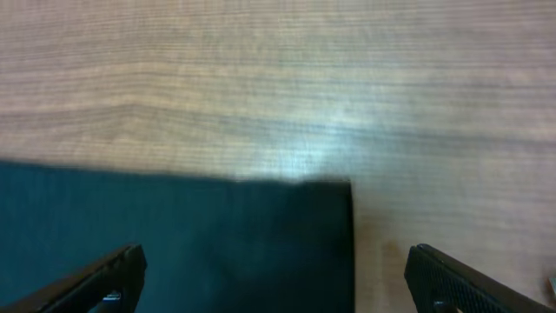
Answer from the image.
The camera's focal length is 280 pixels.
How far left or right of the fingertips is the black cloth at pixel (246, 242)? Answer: 1.5 centimeters to the left.
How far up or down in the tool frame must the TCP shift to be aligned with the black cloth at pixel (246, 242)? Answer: 2.6 centimeters down.
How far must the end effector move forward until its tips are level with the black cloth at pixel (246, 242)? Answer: 3.7 centimeters.
